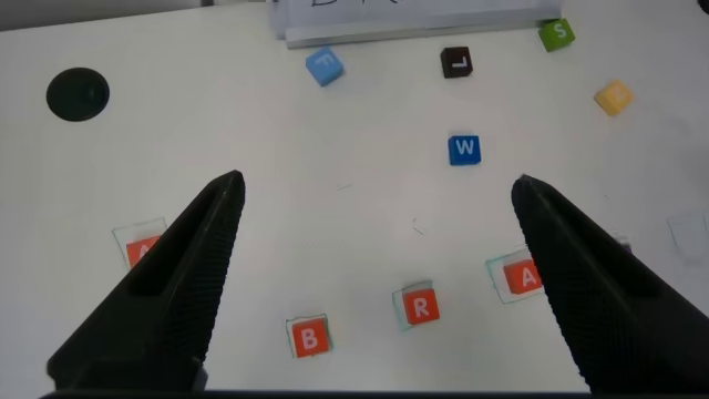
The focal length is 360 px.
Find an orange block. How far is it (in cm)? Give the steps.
Position in the image: (523, 277)
Edge pixels: (518, 262), (528, 292)
Size in the image = √((528 - 518)² + (292 - 262)²) = 32 px
Actual size ≈ 3.1 cm
Depth = focal length × actual size / size in the image = 360 × 3.1 / 32 = 34.9 cm
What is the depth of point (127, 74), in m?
0.369
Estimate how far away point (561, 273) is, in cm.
9.2
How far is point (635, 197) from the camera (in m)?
0.415
